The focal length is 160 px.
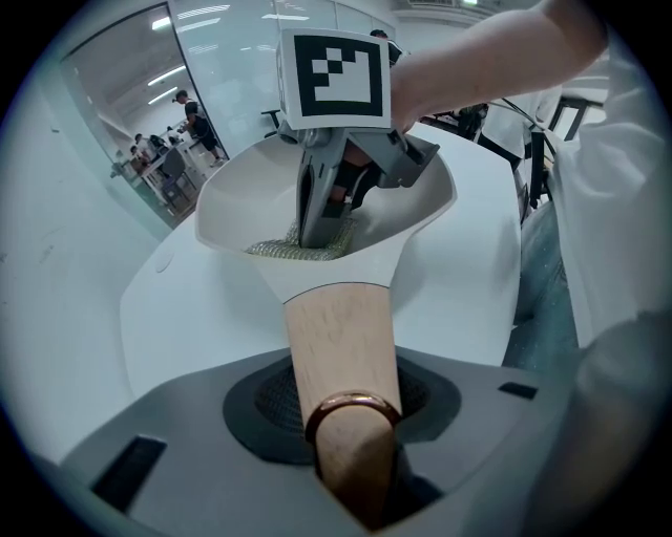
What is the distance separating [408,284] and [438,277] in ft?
0.140

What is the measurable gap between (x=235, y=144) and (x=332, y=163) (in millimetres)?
2202

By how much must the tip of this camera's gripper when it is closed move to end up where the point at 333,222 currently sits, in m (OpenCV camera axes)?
(-0.013, -0.096, 0.039)

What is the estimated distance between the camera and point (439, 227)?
21.9 centimetres

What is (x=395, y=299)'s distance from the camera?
0.173m

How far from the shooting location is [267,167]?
0.236 metres

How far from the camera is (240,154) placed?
0.667 feet

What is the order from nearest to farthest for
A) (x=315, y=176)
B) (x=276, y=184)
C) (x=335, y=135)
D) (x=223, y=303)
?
(x=335, y=135) < (x=315, y=176) < (x=223, y=303) < (x=276, y=184)

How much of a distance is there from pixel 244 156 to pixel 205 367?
0.314 metres

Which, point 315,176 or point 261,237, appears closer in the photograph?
point 315,176

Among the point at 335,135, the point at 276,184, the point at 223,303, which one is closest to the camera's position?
the point at 335,135

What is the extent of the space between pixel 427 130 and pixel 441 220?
1.864 ft

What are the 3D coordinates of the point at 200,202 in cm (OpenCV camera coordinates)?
(-18.3, -8.5, 16.1)

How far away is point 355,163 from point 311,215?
0.061 meters

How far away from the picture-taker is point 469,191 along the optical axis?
26.1 centimetres

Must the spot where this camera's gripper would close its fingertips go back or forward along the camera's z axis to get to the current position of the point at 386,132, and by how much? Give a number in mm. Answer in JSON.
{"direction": "back", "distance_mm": 25}

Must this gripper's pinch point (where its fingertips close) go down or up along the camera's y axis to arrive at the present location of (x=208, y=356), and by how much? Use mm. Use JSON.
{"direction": "down", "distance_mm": 57}

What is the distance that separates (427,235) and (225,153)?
218.8 centimetres

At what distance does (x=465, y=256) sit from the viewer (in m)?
0.191

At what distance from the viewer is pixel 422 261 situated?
194 mm

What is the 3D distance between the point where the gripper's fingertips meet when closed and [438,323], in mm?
113

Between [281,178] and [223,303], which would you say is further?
[281,178]

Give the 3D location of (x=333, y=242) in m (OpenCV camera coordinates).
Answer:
(-0.006, -0.027, 0.177)

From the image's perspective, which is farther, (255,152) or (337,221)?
(255,152)

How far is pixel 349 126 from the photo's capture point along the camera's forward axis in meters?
0.077

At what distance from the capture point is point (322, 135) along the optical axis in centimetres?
9.3

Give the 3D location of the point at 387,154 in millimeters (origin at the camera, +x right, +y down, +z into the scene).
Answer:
(36, -81, 98)
